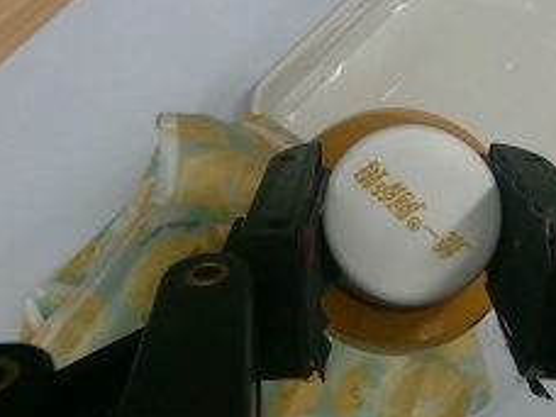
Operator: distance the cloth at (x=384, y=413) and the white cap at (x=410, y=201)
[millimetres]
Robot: 230 mm.
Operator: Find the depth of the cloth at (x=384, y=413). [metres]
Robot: 0.287 m.
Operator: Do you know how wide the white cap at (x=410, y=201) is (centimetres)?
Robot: 3.2 cm.
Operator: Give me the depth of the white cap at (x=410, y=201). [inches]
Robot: 3.8 in.
